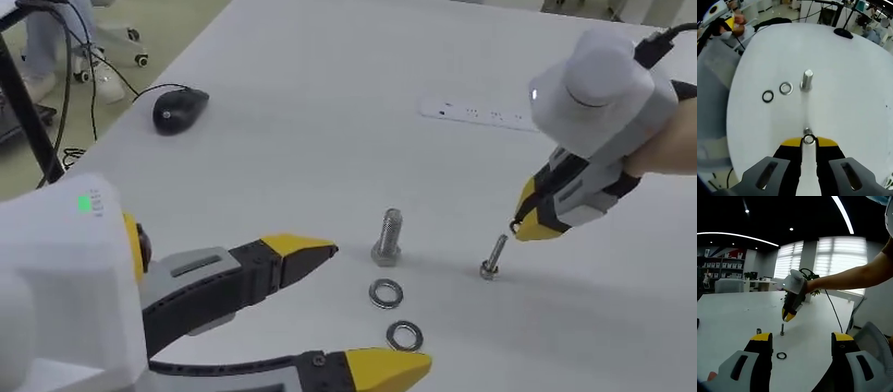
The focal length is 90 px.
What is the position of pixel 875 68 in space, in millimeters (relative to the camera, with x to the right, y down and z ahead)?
(365, -141, 249)

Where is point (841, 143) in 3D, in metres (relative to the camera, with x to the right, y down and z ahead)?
(0.117, 0.117, 0.178)

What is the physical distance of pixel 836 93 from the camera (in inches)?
8.54

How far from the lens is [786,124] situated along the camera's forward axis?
198mm

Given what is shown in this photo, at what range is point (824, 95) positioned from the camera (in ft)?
0.710

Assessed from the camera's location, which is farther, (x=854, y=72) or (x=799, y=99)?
(x=854, y=72)

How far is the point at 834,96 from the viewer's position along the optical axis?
21.5 centimetres

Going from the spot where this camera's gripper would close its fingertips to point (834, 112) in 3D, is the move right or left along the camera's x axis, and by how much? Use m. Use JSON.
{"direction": "right", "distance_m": 0.081}

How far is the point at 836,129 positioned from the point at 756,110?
211 mm

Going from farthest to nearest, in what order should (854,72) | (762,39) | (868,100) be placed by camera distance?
1. (762,39)
2. (854,72)
3. (868,100)

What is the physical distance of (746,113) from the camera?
20.8cm

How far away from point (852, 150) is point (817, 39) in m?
0.413

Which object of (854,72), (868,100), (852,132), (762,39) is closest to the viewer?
(852,132)

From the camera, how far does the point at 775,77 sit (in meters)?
0.236

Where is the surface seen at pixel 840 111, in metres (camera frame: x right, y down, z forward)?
(0.118, 0.035, 0.202)

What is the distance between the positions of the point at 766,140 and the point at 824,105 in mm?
169

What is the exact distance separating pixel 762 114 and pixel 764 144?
0.076m

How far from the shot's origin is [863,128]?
184 mm

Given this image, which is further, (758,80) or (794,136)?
(758,80)

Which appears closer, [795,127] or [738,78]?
[795,127]

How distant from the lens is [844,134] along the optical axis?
0.601 ft

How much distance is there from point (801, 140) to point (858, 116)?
0.200 metres

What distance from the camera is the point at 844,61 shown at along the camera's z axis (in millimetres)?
253

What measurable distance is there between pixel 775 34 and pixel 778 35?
2.1cm

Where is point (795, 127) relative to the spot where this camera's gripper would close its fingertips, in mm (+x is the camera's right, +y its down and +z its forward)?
(-19, 4, 73)

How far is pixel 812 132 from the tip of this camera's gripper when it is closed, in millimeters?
71

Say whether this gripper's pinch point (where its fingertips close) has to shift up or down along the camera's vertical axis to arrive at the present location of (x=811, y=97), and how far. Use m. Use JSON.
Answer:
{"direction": "up", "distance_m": 0.065}
